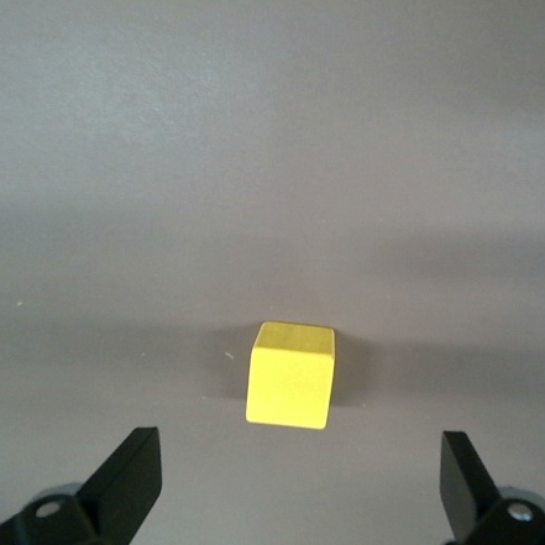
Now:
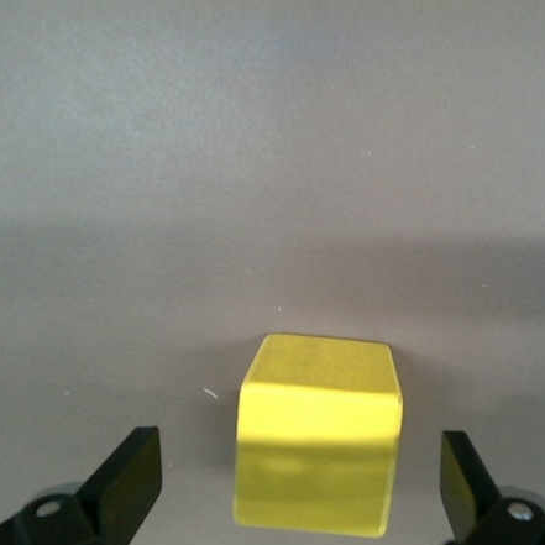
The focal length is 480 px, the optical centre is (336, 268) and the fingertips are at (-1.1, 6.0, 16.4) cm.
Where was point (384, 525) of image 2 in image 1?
[325, 422]
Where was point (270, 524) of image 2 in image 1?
[265, 421]
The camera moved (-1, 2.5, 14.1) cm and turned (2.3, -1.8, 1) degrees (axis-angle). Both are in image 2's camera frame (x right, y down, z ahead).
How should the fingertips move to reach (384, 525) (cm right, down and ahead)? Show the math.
Match in image 1: (325, 422)
Lens distortion: small
With the camera's turn undone = (325, 422) rotated by (-2.3, 1.8, -1) degrees = (343, 444)
Disparity in y = 444 − 525 = -81 px
Pixels from centre = 444 − 268 = 176 px
Depth = (focal length × move down − pixels from centre × move ahead) / disparity = (480 × 2.5 − 176 × 14.1) / (-81) = (1200 − 2481.6) / (-81) = -1281.6 / (-81) = 15.8 cm
Right of the camera = (x − centre x) × depth / focal length = (384 − 336) × 15.8 / 480 = 1.6 cm
Down from the camera = (y − centre y) × depth / focal length = (525 − 268) × 15.8 / 480 = 8.5 cm
From the fingertips = (right, down, depth) − fingertips = (1.6, 8.5, 15.8) − (-1.1, 6.0, 16.4) = (2.7, 2.5, -0.6) cm
Would closing now pinch that exact spot? no
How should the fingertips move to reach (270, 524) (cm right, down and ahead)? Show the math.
Match in image 1: (265, 421)
Lens distortion: small
With the camera's turn undone = (265, 421) rotated by (-2.3, 1.8, -1) degrees = (282, 443)
Disparity in y = 443 − 524 = -81 px
Pixels from centre = 443 − 268 = 175 px
Depth = (focal length × move down − pixels from centre × move ahead) / disparity = (480 × 2.5 − 175 × 14.1) / (-81) = (1200 − 2467.5) / (-81) = -1267.5 / (-81) = 15.6 cm
Right of the camera = (x − centre x) × depth / focal length = (270 − 336) × 15.6 / 480 = -2.1 cm
Down from the camera = (y − centre y) × depth / focal length = (524 − 268) × 15.6 / 480 = 8.3 cm
From the fingertips = (right, down, depth) − fingertips = (-2.1, 8.3, 15.6) − (-1.1, 6.0, 16.4) = (-1.0, 2.3, -0.8) cm
Would closing now pinch that exact spot? no
